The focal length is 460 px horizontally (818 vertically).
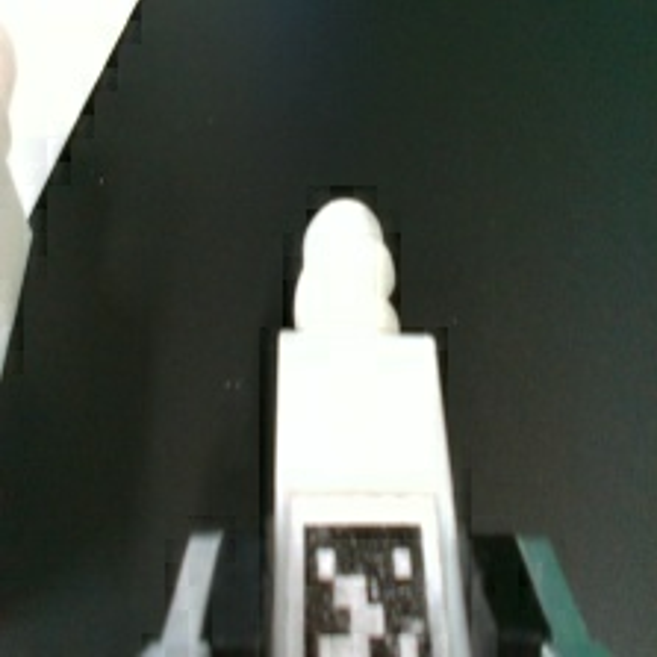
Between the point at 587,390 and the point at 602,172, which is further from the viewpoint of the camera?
the point at 602,172

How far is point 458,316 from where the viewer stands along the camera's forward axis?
134 millimetres

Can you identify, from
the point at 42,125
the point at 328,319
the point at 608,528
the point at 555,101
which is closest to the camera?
the point at 328,319

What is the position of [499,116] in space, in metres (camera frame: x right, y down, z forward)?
(0.061, -0.043, 0.165)

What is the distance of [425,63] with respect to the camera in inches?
6.77

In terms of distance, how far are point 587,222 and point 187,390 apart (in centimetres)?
12.8

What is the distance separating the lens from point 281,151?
0.15 m

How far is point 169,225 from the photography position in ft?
0.44

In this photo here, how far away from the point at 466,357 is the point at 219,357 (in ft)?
0.22

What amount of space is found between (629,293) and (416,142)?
7.1 cm

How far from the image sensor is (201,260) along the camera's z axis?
0.433 ft

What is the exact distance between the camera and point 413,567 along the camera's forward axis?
68 millimetres

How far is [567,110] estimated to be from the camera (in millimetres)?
170

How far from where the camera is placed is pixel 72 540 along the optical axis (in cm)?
10.3

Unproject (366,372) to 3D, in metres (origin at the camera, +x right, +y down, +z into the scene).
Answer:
(0.007, 0.004, 0.079)

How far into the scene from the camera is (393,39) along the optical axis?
0.574 feet

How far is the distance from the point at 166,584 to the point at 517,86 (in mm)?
151

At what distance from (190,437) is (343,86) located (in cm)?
8.9

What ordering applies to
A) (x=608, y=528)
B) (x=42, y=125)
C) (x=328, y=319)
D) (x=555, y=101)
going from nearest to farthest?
(x=328, y=319), (x=608, y=528), (x=42, y=125), (x=555, y=101)

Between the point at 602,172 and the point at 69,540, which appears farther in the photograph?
the point at 602,172

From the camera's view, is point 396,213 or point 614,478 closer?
point 614,478

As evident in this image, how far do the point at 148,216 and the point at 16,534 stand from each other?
5.7cm

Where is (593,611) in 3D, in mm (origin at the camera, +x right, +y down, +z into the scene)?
(62, 37, 109)
